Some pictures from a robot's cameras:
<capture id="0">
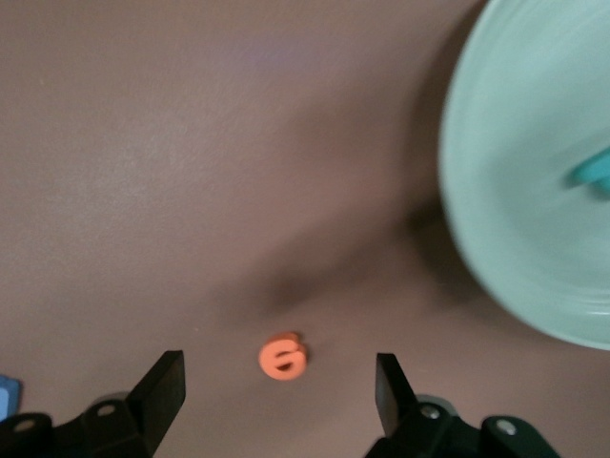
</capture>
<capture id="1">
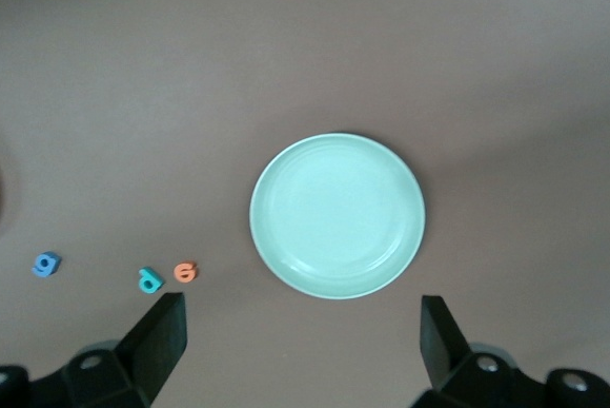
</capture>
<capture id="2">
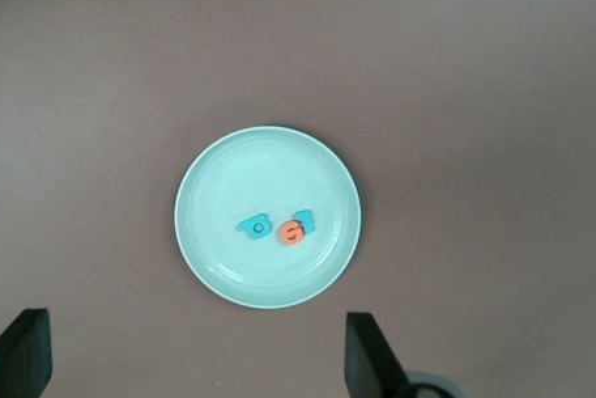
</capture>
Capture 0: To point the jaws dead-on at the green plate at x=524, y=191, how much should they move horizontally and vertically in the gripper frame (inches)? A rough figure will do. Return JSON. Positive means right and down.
{"right_in": 5, "down_in": -3}
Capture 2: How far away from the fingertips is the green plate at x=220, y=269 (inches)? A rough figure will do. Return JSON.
{"estimate_in": 16}
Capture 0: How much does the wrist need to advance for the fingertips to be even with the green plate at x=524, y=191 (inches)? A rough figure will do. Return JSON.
{"estimate_in": 1}
